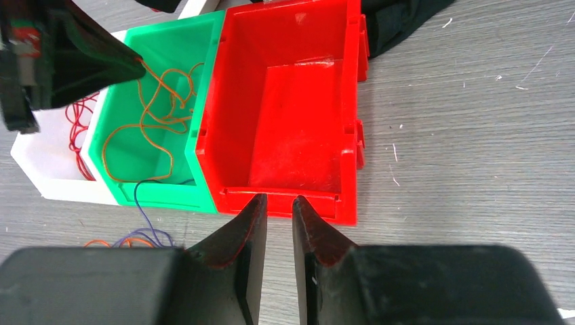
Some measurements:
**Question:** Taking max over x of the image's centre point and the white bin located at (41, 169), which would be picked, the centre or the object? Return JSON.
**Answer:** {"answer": "the centre"}

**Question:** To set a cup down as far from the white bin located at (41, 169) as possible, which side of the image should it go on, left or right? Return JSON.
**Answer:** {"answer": "right"}

